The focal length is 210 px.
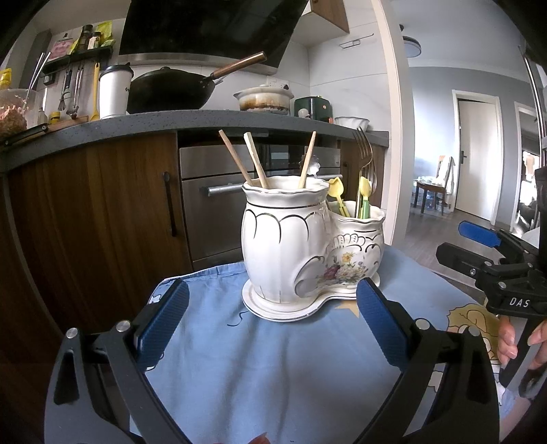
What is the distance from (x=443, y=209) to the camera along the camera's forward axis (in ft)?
7.450

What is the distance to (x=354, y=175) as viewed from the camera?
2.785 feet

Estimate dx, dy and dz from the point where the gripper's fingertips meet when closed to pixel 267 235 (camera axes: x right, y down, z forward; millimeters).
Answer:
(-2, -25, 51)

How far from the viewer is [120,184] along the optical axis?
0.360 m

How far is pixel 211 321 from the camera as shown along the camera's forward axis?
21.3cm

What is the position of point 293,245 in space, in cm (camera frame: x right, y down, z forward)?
(2.0, 1.8, 17.9)

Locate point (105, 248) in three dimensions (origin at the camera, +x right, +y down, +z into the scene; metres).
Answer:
(-0.375, 0.054, 0.367)

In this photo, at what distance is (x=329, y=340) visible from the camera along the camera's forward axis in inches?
7.62

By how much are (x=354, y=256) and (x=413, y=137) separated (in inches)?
48.02

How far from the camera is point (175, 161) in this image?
0.426 metres

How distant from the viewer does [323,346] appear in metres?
0.186

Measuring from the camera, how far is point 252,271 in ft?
0.678

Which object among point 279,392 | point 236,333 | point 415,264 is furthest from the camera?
point 415,264

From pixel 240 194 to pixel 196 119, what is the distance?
0.231m

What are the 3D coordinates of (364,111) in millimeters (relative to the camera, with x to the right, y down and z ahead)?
(545, -660, 1004)

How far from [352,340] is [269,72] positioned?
1.318 meters

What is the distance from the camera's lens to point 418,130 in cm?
257.0

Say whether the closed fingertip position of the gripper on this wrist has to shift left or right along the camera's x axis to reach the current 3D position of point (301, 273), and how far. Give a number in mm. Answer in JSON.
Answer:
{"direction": "right", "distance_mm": 28}

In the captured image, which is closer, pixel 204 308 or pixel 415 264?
pixel 204 308

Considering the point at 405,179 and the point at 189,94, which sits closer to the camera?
the point at 189,94

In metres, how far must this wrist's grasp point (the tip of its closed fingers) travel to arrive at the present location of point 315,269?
0.076

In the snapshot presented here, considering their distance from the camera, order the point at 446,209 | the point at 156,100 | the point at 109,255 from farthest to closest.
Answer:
the point at 446,209 > the point at 156,100 > the point at 109,255

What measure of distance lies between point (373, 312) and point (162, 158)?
46.9 centimetres

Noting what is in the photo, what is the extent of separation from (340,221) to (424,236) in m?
2.058

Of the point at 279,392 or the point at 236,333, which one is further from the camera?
the point at 236,333

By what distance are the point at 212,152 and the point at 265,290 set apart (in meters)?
0.386

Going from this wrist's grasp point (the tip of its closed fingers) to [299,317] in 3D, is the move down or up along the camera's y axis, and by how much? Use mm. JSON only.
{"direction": "down", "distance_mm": 64}
